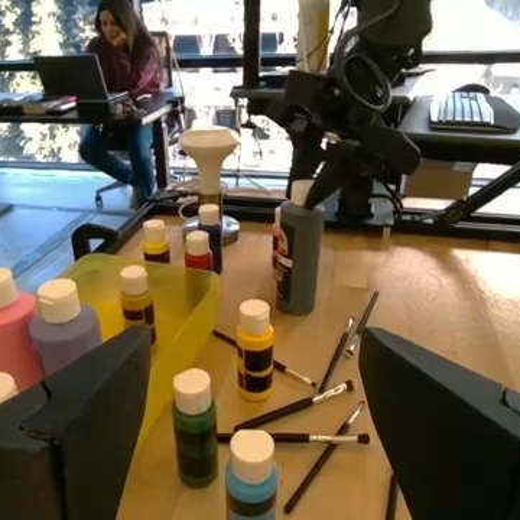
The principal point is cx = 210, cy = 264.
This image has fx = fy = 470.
**What translation vector, in meters, points from the camera to the grey bottle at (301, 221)? Axes: x right, y down, z forward.**
(0.100, -0.048, 0.519)

